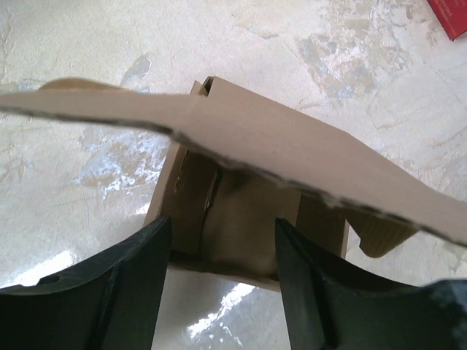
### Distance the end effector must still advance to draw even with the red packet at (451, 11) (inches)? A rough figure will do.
12 inches

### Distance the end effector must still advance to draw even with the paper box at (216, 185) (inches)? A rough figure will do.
2 inches

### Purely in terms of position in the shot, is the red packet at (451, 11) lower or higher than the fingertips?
higher

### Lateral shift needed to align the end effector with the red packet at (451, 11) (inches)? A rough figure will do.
right 11 inches

